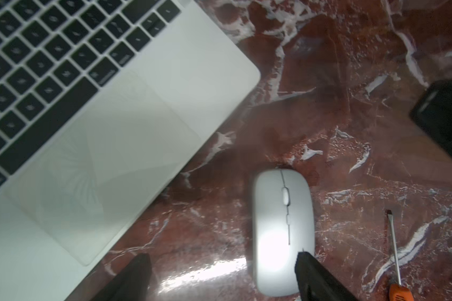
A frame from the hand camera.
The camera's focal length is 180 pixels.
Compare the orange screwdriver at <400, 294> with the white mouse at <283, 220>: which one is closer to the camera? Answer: the white mouse
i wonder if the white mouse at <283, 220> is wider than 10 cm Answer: nope
